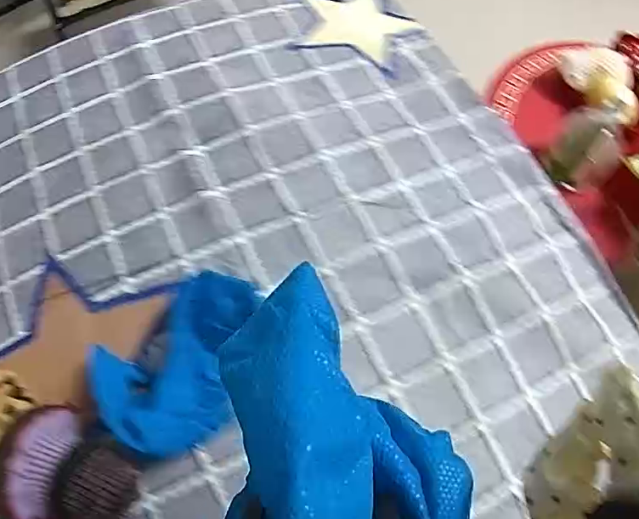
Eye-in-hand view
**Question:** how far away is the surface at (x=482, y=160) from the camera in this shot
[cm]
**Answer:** Approximately 44.6 cm.

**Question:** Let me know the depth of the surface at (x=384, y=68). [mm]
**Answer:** 490 mm, roughly.

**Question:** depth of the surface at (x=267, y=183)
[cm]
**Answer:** It's roughly 41.2 cm from the lens.

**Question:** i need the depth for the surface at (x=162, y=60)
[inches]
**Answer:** Approximately 18.7 in.

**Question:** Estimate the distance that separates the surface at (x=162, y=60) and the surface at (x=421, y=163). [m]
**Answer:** Roughly 0.266 m.

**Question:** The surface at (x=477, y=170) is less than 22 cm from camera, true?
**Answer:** No

